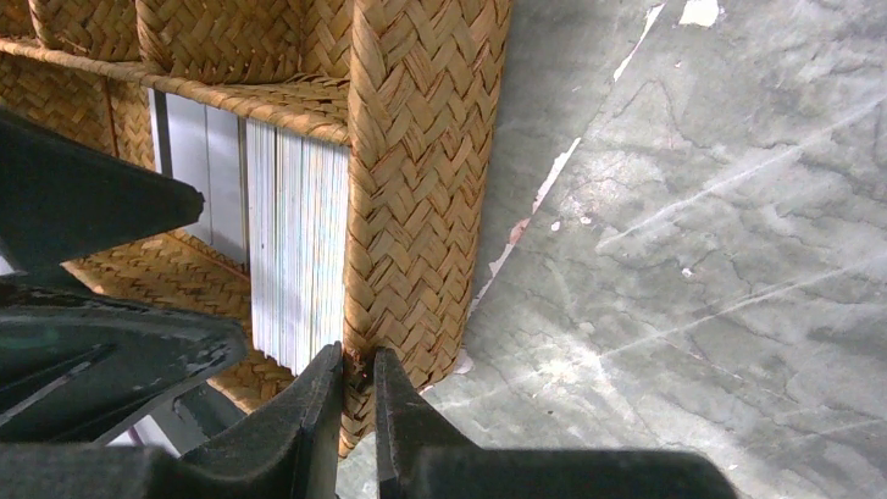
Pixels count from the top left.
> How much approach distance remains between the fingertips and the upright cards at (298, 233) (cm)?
2.8cm.
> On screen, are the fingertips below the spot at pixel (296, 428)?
No.
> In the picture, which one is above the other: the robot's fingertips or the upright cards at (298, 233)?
The upright cards at (298, 233).
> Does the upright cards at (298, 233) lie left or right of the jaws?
Left.
